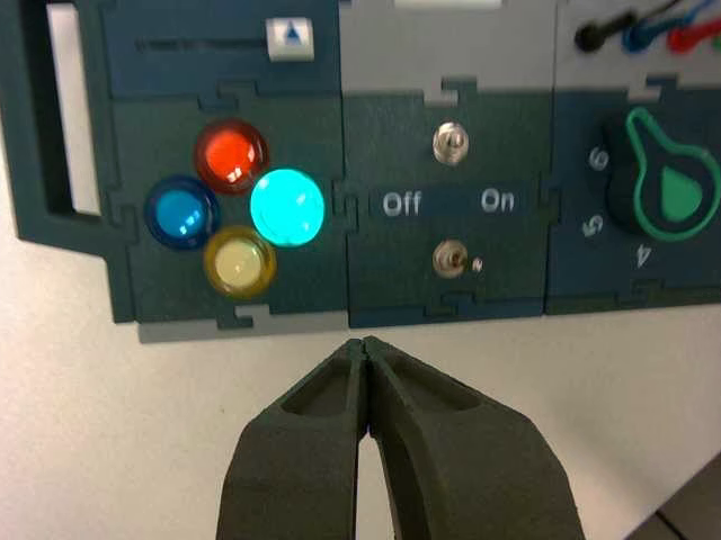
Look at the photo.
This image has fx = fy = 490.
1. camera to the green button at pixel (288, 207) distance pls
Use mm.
The camera is 218 millimeters from the green button at pixel (288, 207).
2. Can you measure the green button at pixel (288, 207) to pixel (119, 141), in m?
Around 0.078 meters.
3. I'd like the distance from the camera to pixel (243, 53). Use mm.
Depth: 207 millimeters.
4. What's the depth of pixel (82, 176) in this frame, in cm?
Pixel (82, 176) sits about 28.1 centimeters away.
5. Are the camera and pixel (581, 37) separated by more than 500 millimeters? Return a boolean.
false
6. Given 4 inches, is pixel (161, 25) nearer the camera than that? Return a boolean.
false
